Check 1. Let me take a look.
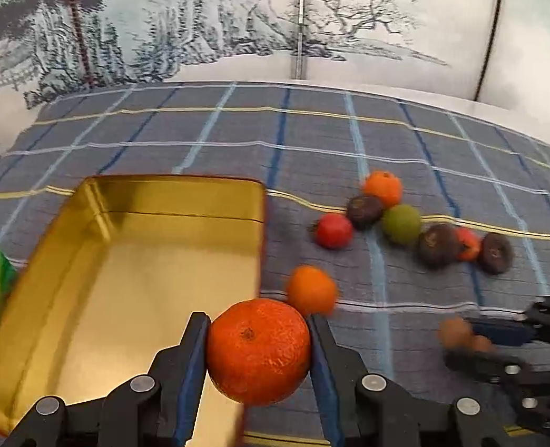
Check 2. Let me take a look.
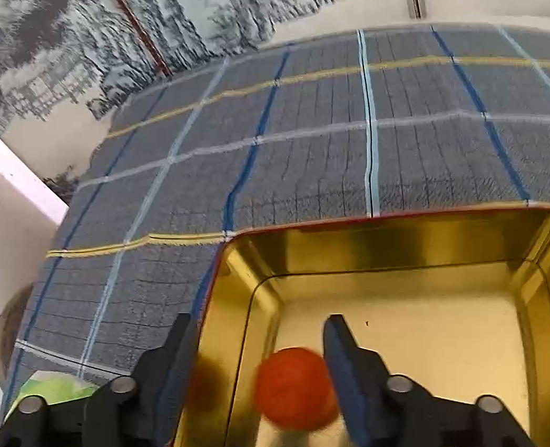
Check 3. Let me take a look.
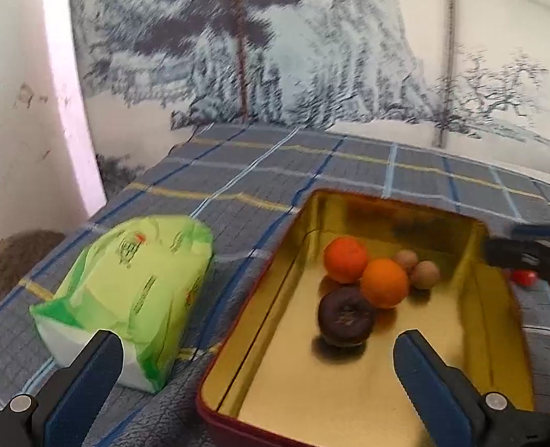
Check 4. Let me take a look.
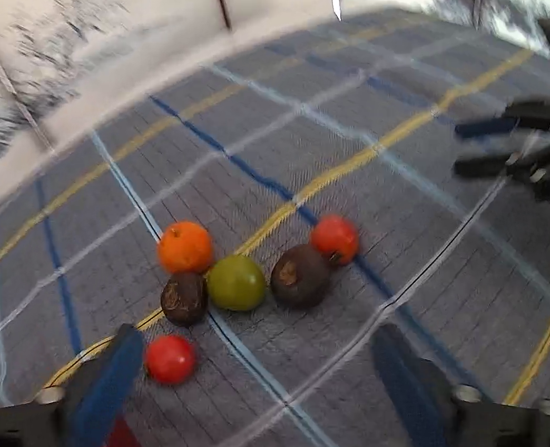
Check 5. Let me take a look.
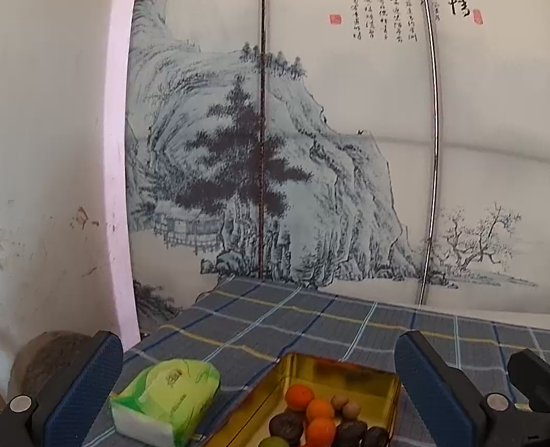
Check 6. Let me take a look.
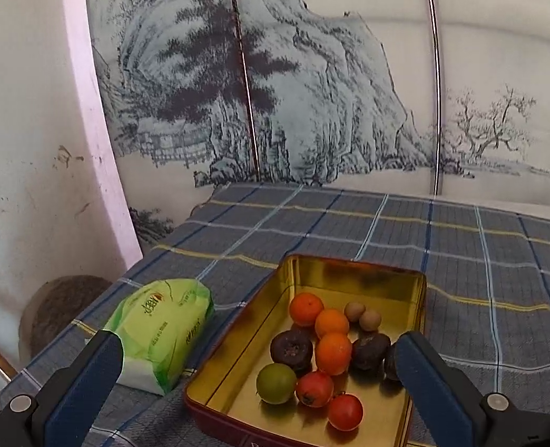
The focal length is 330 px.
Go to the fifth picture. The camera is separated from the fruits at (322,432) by 12.0 inches.
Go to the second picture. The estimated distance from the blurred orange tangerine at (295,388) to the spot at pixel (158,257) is 6.2 inches.
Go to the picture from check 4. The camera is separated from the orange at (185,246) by 8.6 inches.
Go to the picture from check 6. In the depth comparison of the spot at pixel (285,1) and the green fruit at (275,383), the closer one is the green fruit at (275,383).
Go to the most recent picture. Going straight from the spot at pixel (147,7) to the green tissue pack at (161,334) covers 35.2 inches.
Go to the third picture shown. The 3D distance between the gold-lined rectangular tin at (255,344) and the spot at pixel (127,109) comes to 31.9 inches.
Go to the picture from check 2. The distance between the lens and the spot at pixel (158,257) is 9.4 inches.
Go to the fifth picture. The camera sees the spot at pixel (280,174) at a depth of 36.1 inches.
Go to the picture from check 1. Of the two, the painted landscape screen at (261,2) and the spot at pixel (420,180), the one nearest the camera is the spot at pixel (420,180).
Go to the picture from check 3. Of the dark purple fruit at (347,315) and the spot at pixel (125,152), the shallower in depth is the dark purple fruit at (347,315).
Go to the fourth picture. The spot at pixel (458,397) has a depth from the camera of 2.5 inches.
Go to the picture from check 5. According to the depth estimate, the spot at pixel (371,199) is 34.5 inches from the camera.
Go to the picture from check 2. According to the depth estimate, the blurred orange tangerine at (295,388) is 5.0 inches from the camera.
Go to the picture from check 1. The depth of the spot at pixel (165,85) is 22.6 inches.
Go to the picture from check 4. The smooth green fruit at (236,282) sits 7.6 inches from the camera.
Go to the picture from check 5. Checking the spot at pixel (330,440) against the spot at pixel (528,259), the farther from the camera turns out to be the spot at pixel (528,259).
